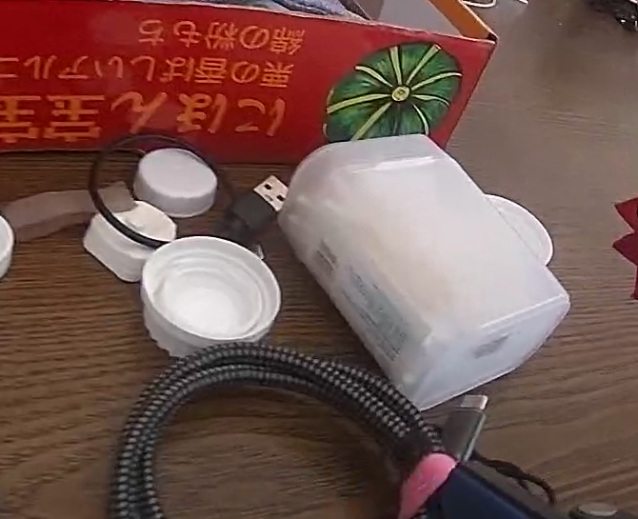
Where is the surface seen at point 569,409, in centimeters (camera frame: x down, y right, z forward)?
(5.2, 9.1, 24.1)

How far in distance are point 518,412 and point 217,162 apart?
0.14 meters

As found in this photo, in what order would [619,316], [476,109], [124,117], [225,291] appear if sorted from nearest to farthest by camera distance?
[225,291] < [124,117] < [619,316] < [476,109]

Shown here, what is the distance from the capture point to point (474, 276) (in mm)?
206

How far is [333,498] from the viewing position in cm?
18.7

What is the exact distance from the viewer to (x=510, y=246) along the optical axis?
22.2cm

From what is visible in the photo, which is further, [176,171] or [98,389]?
[176,171]

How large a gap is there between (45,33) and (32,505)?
141mm

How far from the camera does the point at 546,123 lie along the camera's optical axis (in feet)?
1.33

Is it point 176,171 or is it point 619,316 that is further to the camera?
point 619,316

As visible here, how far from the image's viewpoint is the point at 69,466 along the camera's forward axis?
168mm

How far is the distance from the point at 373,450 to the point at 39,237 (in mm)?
125

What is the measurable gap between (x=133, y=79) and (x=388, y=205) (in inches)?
3.76

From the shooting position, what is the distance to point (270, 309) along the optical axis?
0.680ft

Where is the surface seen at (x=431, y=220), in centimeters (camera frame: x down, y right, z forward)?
(-1.2, 3.4, 21.3)

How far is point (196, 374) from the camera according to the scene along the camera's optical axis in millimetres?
185

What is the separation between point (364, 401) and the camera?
194 millimetres

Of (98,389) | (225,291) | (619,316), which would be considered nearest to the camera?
(98,389)

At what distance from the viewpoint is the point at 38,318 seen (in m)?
0.20

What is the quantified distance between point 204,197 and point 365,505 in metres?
0.12

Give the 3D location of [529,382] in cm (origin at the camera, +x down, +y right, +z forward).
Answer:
(4.3, 7.6, 24.5)

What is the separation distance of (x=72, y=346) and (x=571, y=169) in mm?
286

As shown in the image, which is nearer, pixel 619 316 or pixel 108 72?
pixel 108 72
